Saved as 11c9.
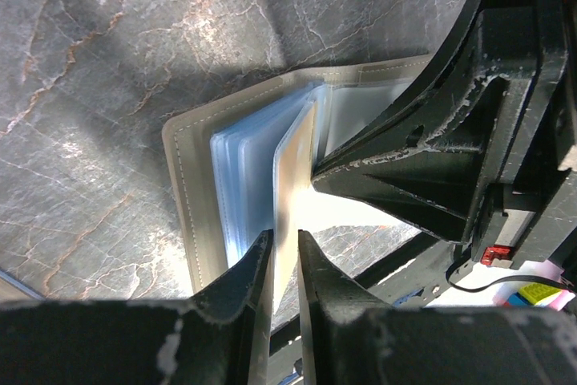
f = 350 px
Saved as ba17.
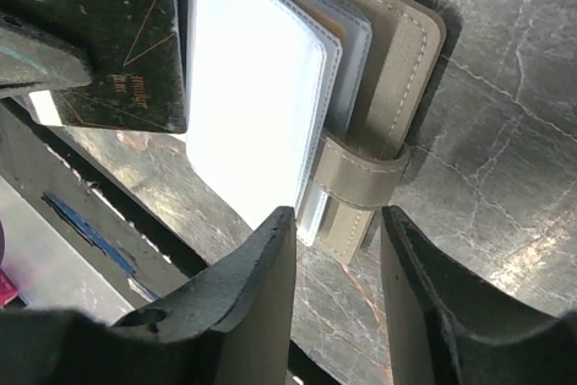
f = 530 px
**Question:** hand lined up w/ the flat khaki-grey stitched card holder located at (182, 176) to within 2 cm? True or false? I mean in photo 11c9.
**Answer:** False

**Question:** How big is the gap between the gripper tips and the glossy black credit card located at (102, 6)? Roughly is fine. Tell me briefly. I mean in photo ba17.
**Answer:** Estimated at 10 cm.

